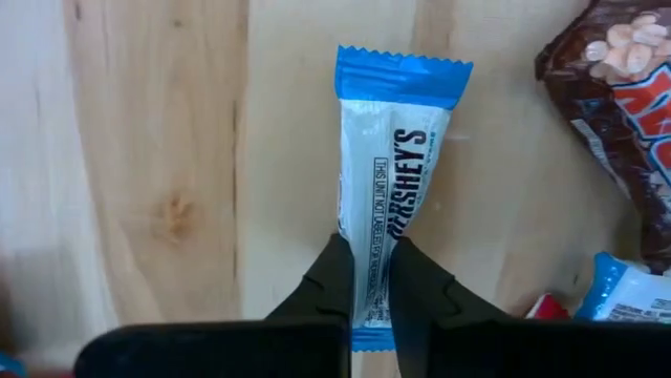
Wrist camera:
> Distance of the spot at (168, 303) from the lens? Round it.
Measured from the camera, the spot at (168, 303) is 4 in away.
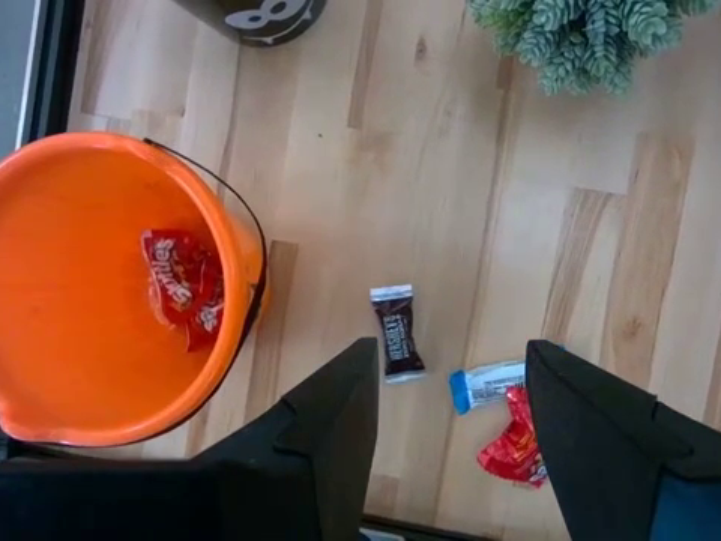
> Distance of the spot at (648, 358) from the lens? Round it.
Measured from the camera, the spot at (648, 358) is 14 in away.
